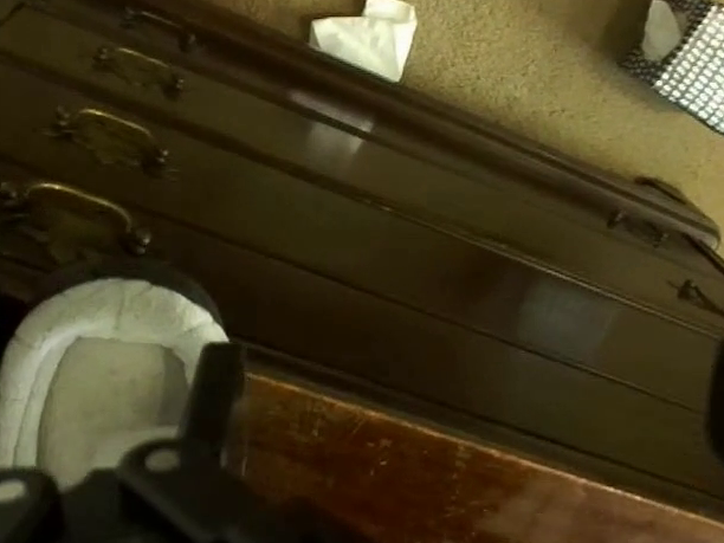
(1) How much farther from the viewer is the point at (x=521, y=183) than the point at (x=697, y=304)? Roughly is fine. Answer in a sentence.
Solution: With the point at (x=697, y=304) set to zero depth, the point at (x=521, y=183) sits at 15 centimeters.
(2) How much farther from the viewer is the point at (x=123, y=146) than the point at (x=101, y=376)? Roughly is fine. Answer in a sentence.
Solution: With the point at (x=101, y=376) set to zero depth, the point at (x=123, y=146) sits at 23 centimeters.
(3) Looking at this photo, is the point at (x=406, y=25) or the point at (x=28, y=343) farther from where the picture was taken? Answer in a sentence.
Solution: Looking at the point at (x=406, y=25) and the point at (x=28, y=343), the one further back is the point at (x=406, y=25).
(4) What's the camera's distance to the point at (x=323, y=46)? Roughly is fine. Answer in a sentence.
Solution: By my estimate, the point at (x=323, y=46) is 103 centimeters from the camera.
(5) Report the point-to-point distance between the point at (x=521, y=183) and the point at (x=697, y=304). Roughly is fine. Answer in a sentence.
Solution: Measured point to point, the point at (x=521, y=183) and the point at (x=697, y=304) are 24 centimeters apart.
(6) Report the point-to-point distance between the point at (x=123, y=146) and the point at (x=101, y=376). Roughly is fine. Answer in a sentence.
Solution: From the point at (x=123, y=146) to the point at (x=101, y=376) it is 27 centimeters.
